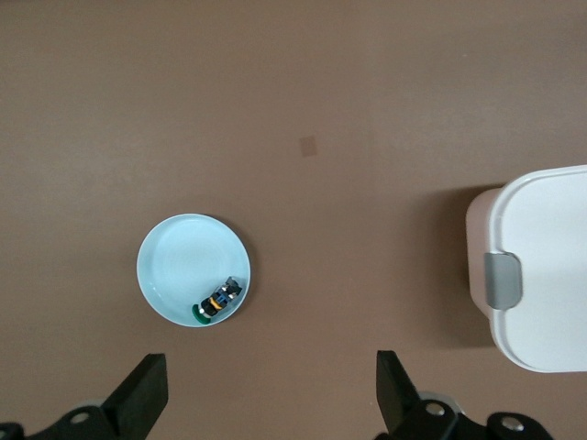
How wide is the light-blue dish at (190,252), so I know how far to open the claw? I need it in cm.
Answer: 18 cm
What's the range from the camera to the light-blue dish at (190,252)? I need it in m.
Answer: 0.58 m
